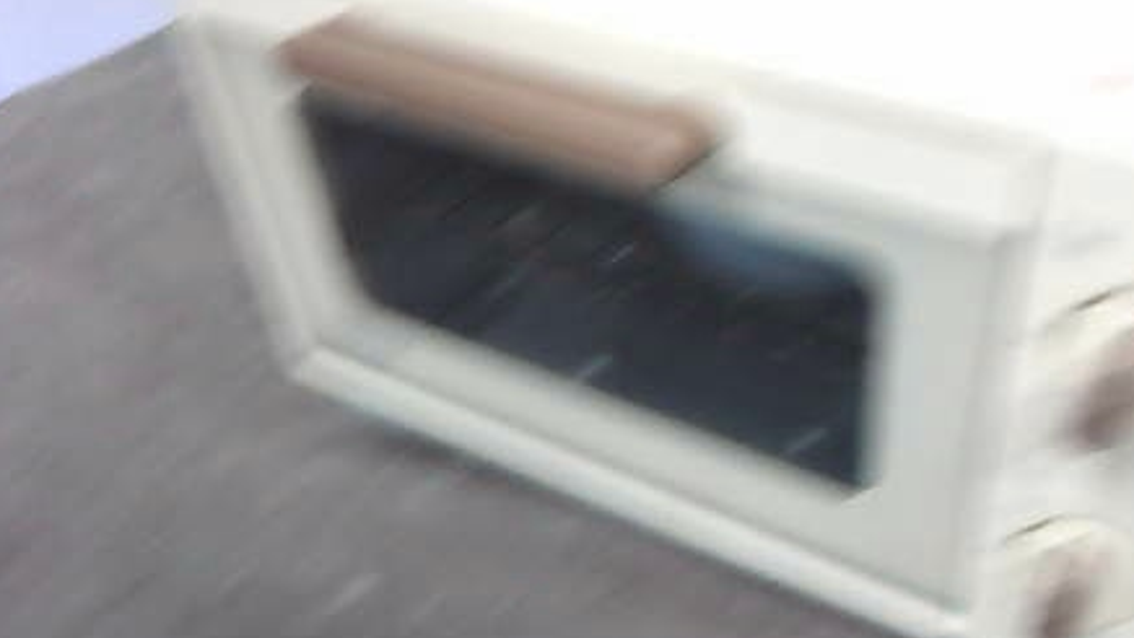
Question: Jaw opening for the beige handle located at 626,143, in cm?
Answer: About 2.1cm, judging by the image.

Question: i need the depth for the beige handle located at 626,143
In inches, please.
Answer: Roughly 11.1in from the viewpoint.

